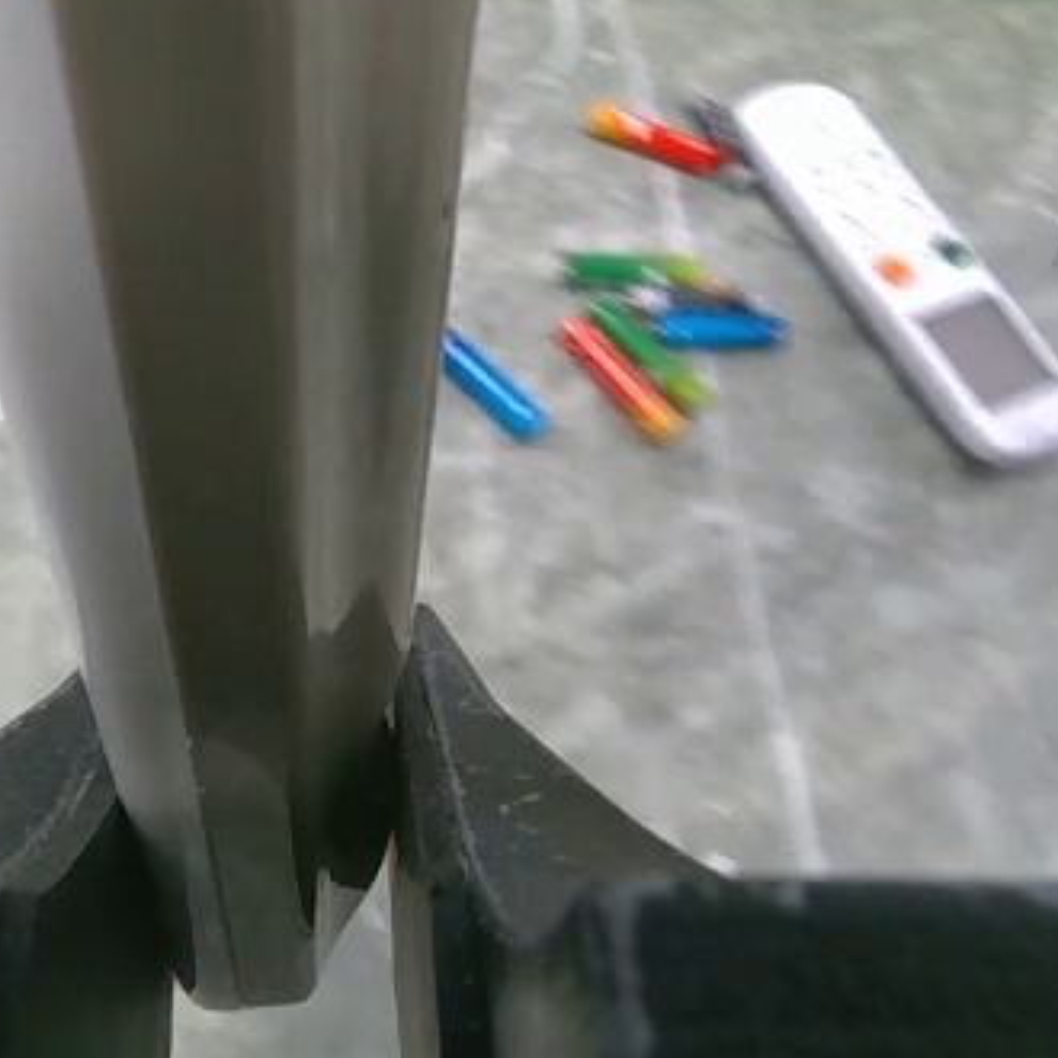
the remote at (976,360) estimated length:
148 millimetres
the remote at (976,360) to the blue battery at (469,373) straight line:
160 millimetres
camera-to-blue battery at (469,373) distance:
348 millimetres
